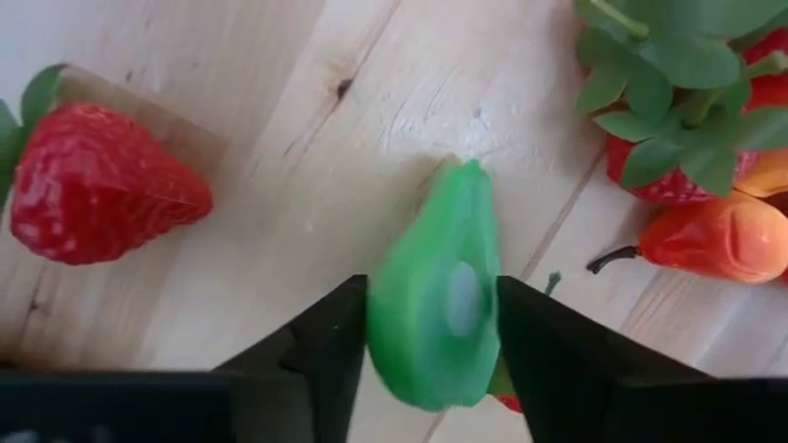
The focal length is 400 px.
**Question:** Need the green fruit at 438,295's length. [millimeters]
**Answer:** 59 mm

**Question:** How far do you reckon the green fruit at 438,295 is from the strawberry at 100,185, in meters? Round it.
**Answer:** 0.07 m

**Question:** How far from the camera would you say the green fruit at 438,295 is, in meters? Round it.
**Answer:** 0.09 m

